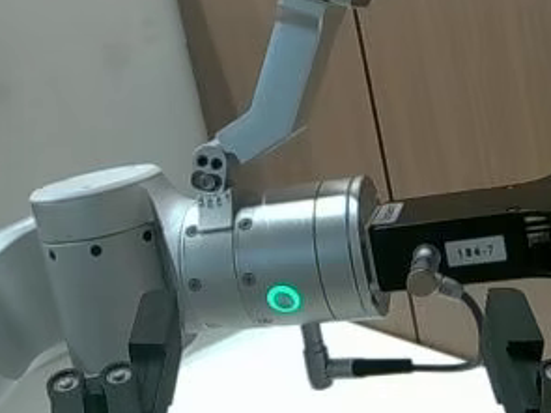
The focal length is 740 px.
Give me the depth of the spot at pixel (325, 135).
about 30.4 inches

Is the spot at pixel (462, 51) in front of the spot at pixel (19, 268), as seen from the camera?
no

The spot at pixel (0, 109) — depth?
about 32.6 inches

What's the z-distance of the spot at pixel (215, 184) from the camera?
about 11.5 inches

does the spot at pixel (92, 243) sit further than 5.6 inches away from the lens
yes

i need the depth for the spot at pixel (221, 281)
about 11.4 inches

